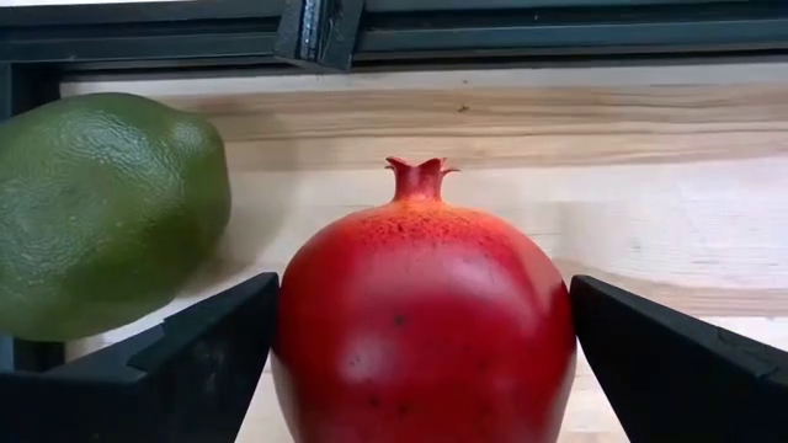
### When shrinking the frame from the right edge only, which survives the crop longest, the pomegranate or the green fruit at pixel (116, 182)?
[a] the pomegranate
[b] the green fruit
[b]

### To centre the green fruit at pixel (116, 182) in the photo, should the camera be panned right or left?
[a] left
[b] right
[a]

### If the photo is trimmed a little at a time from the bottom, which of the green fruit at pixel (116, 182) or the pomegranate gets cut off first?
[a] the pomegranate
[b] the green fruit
[a]

